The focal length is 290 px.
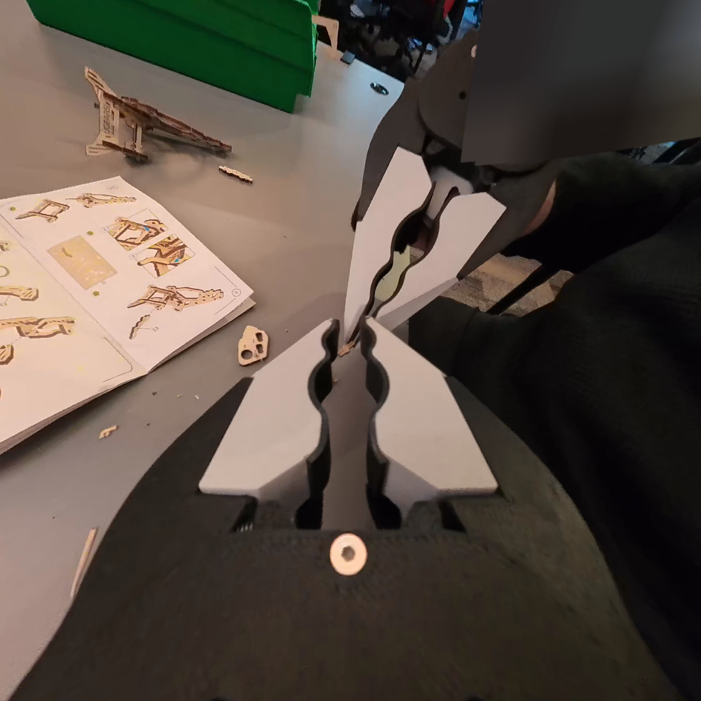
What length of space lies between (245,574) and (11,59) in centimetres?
47.8

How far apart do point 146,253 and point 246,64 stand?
286mm

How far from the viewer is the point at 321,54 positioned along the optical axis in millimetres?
496

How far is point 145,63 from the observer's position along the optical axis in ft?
1.089

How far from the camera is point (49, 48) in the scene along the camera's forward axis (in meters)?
0.294

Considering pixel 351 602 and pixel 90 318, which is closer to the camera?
pixel 351 602

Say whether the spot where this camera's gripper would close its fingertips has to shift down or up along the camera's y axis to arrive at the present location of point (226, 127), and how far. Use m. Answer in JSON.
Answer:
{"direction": "up", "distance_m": 0.232}

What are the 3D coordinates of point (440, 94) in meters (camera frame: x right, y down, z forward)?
(0.043, -0.122, 0.140)

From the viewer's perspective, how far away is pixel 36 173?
0.742 ft

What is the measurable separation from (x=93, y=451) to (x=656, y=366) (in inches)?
12.00

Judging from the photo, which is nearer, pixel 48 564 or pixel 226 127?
pixel 48 564

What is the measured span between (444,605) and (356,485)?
161 millimetres

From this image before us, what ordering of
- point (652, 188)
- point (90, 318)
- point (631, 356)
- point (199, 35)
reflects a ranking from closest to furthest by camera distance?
point (631, 356)
point (90, 318)
point (652, 188)
point (199, 35)

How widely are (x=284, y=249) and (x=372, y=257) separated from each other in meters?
0.147

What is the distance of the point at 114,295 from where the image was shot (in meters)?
0.196

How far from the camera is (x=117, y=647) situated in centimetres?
4.0

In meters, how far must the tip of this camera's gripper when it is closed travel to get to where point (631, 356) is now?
0.159

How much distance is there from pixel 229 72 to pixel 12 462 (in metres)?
0.428

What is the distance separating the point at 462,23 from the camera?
3.336 m

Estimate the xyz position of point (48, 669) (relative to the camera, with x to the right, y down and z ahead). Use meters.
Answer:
(-0.042, 0.044, 0.041)

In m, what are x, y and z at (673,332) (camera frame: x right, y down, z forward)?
(0.170, -0.010, 0.155)

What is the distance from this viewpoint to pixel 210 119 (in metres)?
0.324

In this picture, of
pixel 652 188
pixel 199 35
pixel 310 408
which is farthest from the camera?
pixel 199 35

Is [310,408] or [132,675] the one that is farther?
[310,408]

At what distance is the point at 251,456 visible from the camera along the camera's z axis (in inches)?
2.75

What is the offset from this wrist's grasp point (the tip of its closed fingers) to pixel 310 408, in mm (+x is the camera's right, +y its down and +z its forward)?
(-11, 32, -69)

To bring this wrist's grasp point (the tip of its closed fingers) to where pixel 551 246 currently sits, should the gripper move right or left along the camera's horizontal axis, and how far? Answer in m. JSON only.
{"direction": "right", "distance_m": 0.182}
